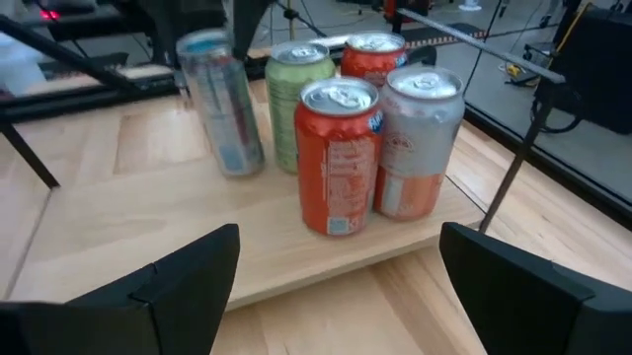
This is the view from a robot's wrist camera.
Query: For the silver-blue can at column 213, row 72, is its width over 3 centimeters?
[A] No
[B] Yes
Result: B
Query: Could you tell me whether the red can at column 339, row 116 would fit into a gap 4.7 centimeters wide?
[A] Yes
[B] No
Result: B
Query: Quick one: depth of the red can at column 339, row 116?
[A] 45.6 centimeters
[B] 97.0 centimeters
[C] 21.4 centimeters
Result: C
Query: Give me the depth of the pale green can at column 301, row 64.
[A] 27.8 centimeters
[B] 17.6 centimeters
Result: A
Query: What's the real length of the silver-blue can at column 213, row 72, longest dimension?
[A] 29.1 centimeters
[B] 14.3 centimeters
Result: B
